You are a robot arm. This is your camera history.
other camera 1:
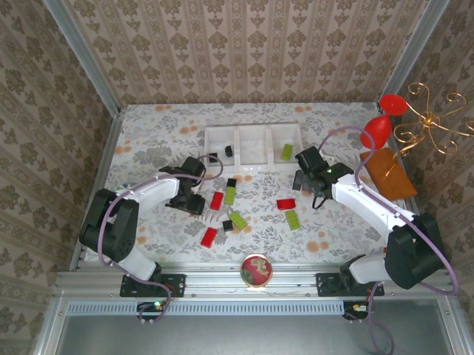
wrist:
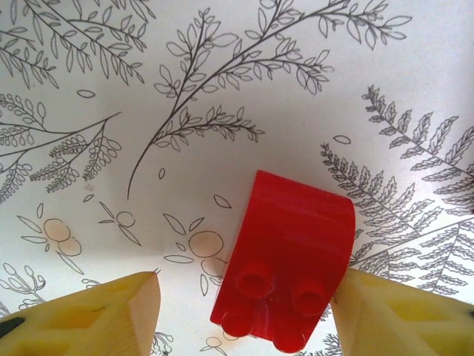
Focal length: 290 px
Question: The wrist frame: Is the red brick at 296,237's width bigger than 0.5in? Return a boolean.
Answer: true

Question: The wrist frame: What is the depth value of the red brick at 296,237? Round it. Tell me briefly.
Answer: Along the camera's viewing axis, the red brick at 296,237 is 3in out.

